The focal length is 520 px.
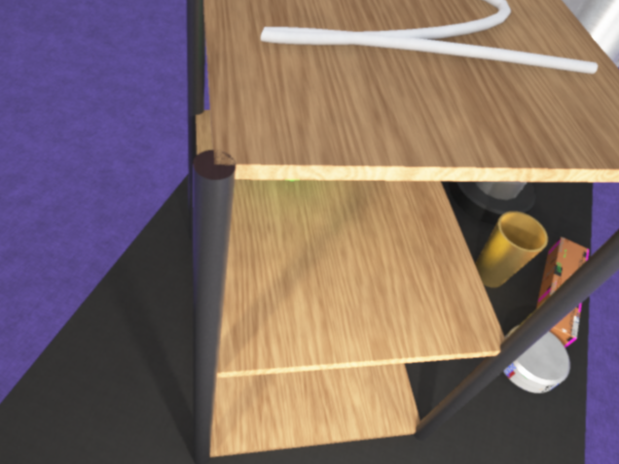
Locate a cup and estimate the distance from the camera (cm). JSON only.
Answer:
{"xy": [506, 254], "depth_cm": 70.0}

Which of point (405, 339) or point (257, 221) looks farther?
point (257, 221)

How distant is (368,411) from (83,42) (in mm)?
2188

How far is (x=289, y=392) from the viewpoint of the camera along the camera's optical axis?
609mm

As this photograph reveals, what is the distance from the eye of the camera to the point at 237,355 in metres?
0.396

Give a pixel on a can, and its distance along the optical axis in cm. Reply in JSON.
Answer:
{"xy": [540, 365], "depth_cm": 66.0}

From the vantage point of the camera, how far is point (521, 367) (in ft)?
2.147

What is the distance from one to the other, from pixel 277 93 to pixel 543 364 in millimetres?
568

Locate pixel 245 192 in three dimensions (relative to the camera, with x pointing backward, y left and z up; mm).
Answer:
(-498, 61, 38)

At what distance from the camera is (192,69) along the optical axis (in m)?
0.509

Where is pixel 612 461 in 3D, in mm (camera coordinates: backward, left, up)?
(-1487, -867, -657)

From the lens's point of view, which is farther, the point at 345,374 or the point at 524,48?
the point at 345,374

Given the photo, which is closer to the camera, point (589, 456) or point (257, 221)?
point (257, 221)

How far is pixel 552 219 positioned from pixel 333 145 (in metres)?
0.762

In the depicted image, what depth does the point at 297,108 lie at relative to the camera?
0.246 m

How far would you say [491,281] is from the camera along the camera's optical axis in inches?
29.78

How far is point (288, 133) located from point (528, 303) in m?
0.641

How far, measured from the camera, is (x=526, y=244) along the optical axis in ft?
2.425

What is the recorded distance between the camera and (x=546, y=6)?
36.2cm
